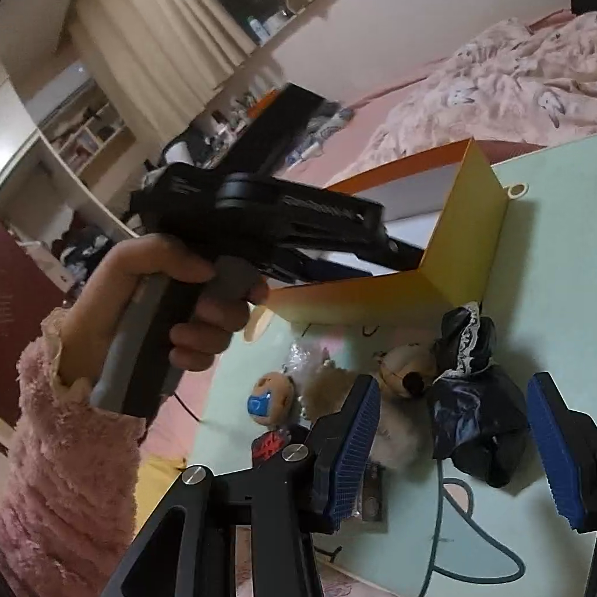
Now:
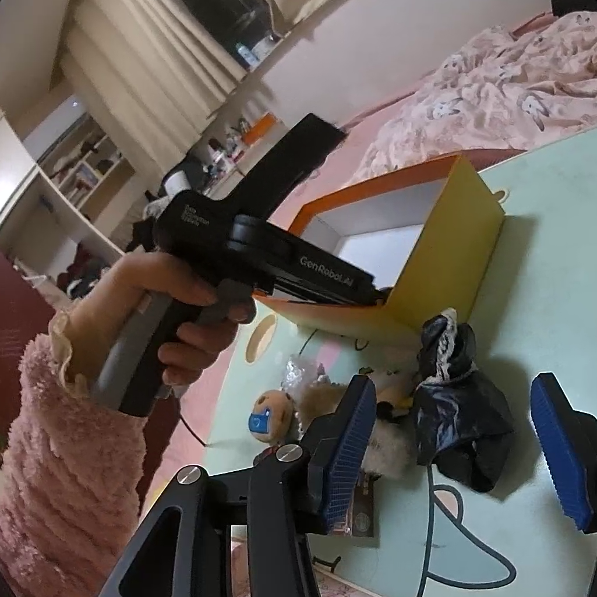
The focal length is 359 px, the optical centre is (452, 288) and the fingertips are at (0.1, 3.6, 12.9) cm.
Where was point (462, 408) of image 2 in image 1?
[483, 402]
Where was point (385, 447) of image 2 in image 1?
[395, 441]
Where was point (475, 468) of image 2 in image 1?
[494, 462]
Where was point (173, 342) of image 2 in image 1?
[184, 323]
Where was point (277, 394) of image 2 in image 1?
[279, 376]
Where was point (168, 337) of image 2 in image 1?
[175, 320]
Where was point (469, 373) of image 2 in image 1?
[487, 367]
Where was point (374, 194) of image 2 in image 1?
[384, 181]
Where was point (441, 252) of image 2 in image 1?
[454, 243]
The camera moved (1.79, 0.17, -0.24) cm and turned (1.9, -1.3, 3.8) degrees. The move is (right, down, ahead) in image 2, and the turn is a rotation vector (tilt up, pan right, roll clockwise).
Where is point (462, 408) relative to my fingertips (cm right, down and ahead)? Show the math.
Same point in image 1: (483, 402)
Lens distortion: small
Corrected for the turn = (483, 402) rotated by (-1.9, 1.3, -3.8) degrees = (500, 413)
Disparity in x = 500 - 462 = 38 px
Pixels from centre = 500 - 452 = 48 px
Depth = (focal length × move right - pixels from centre × move ahead) / disparity = (359 × 1.79 - 48 × (-0.24)) / 38 = (642.61 - (-11.52)) / 38 = 654.13 / 38 = 17.2 cm
Right of the camera ≈ 0.5 cm
Down from the camera ≈ 5.9 cm
From the fingertips = (right, down, depth) - fingertips = (0.5, 5.9, 17.2) - (0.1, 3.6, 12.9) = (0.4, 2.3, 4.3) cm
Is that point where the fingertips would close? no
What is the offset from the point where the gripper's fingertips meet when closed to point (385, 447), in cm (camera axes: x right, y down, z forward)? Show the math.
Same point in image 1: (395, 441)
Lens distortion: too large to triangulate
Estimated depth ≈ 19.4 cm
Right of the camera ≈ -3.9 cm
Down from the camera ≈ 9.3 cm
From the fingertips = (right, down, depth) - fingertips = (-3.9, 9.3, 19.4) - (0.1, 3.6, 12.9) = (-4.0, 5.7, 6.5) cm
Is that point where the fingertips would close? no
